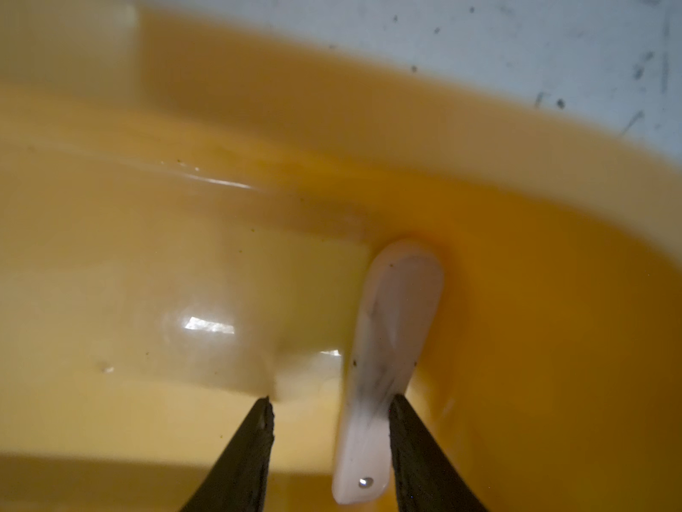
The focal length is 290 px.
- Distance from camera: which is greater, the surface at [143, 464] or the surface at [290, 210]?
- The surface at [143, 464] is the more distant one.
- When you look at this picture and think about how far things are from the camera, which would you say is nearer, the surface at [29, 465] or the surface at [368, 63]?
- That's the surface at [368, 63].
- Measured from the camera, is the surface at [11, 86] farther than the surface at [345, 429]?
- nope
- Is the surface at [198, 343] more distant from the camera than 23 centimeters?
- nope
